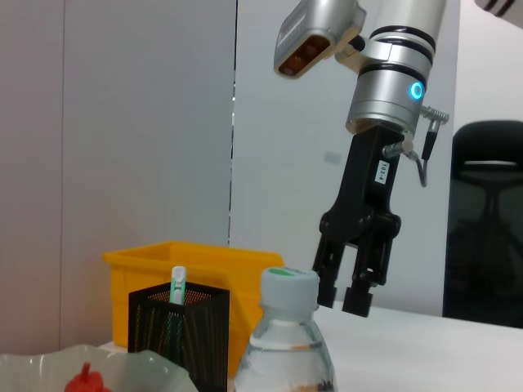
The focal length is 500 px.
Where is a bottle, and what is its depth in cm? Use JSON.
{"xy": [286, 358], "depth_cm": 25.7}
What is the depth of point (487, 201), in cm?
216.1
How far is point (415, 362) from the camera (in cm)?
61.8
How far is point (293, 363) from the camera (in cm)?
25.6
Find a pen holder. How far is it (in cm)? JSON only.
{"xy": [188, 334], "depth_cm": 45.1}
